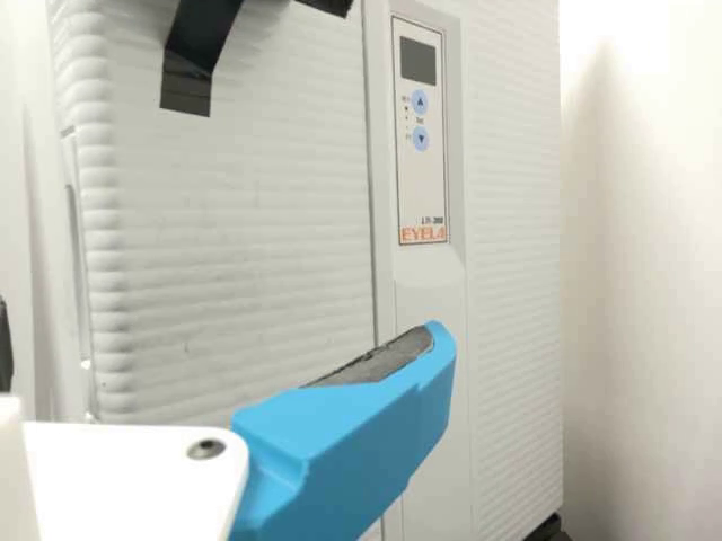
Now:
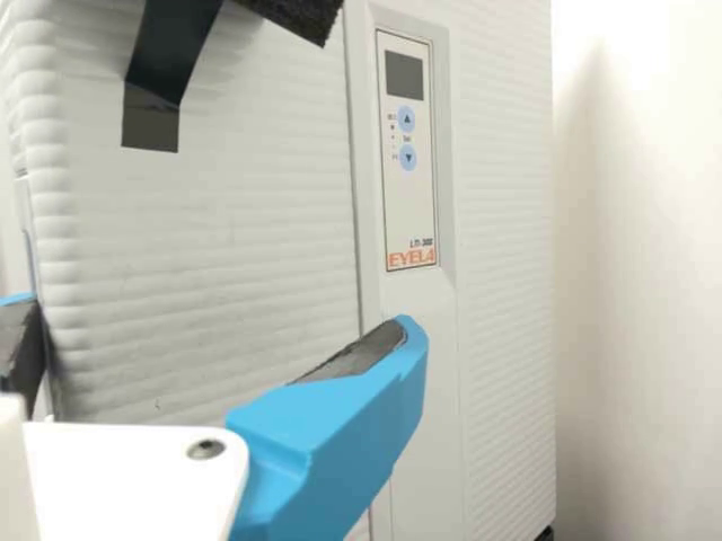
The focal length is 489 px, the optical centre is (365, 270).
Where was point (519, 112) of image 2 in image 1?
[527, 102]
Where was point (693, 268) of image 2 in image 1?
[698, 257]
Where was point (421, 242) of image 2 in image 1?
[432, 220]
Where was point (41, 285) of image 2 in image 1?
[83, 232]
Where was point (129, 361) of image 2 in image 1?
[161, 306]
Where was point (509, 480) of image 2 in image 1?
[517, 461]
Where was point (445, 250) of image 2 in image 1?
[455, 230]
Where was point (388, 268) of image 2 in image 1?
[401, 242]
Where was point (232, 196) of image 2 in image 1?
[258, 161]
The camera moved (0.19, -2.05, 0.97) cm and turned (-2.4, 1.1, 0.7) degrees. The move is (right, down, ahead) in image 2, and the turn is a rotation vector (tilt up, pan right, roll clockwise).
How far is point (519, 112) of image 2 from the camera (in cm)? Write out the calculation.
In image 1: (527, 102)
Lens distortion: small
With the camera's turn undone = (527, 102) rotated by (2.4, -1.1, -0.7) degrees = (517, 78)
Shift in y = 78 − 112 = -34 px
Pixels from centre = 78 − 270 = -192 px
Depth = (focal length × move down − pixels from centre × move ahead) ÷ shift = (489 × (-2.05) − (-192) × 0.97) ÷ (-34) = (-1002.45 − (-186.24)) ÷ (-34) = -816.21 ÷ (-34) = 24.0 cm
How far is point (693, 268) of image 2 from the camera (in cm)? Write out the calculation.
In image 1: (698, 257)
Lens distortion: small
With the camera's turn undone = (698, 257) rotated by (2.4, -1.1, -0.7) degrees = (685, 233)
Shift in y = 233 − 268 = -35 px
Pixels from centre = 233 − 270 = -37 px
Depth = (focal length × move down − pixels from centre × move ahead) ÷ shift = (489 × (-2.05) − (-37) × 0.97) ÷ (-35) = (-1002.45 − (-35.89)) ÷ (-35) = -966.56 ÷ (-35) = 27.6 cm
